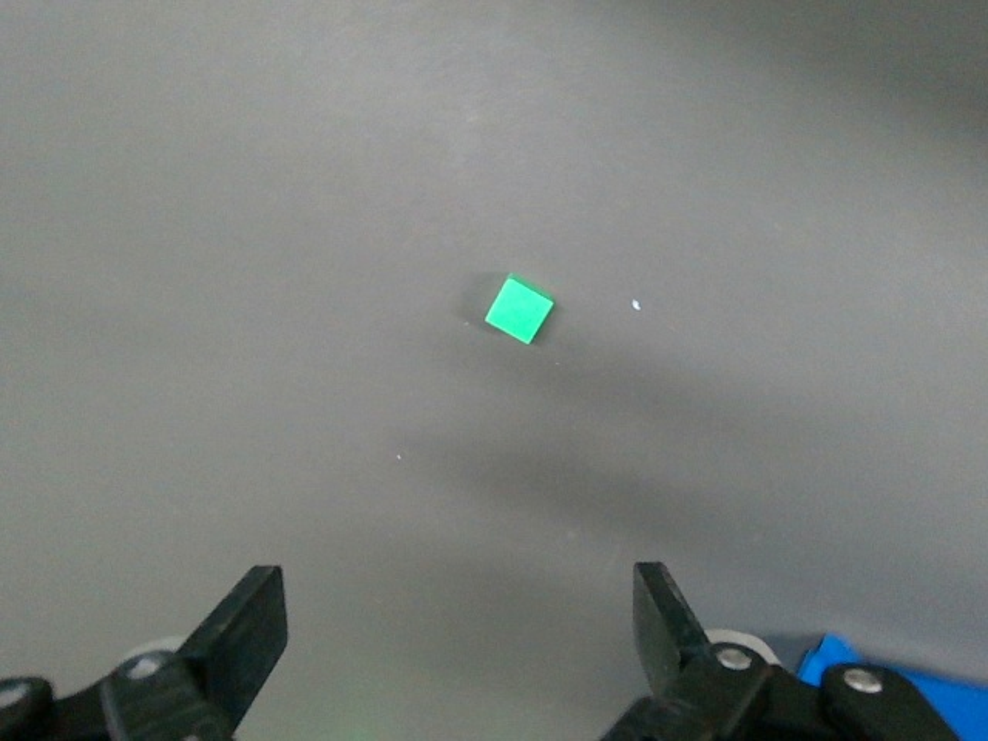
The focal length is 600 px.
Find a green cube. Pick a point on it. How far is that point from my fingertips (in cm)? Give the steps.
Where the fingertips would meet: pixel (461, 603), depth: about 16.4 cm
Green cube: pixel (519, 309), depth: about 44.1 cm
Forward = object depth - fingertip depth = 44.1 - 16.4 = 27.7 cm
Right of the fingertips: about 2.5 cm
Down from the fingertips: about -11.2 cm
Total distance = sqrt(forward^2 + right^2 + down^2) = sqrt(27.7^2 + 2.5^2 + (-11.2)^2) = 30.0 cm
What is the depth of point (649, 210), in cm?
43.0
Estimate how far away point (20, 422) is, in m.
0.492
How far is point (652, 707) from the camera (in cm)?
8.6
